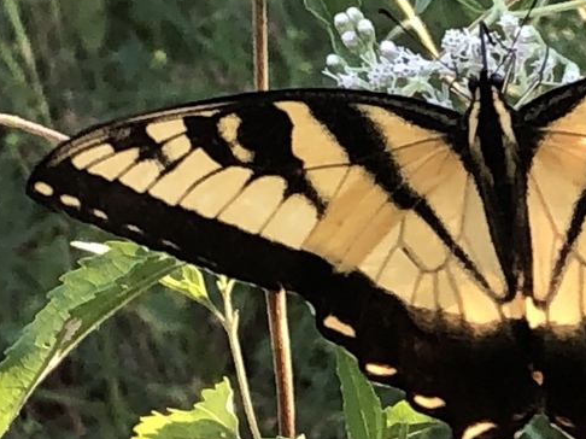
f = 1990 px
Q: Looking at this photo, what's the depth of the white flower cluster at pixel (449, 64)? Say it as you would aloud.
A: two hundred twenty-five millimetres
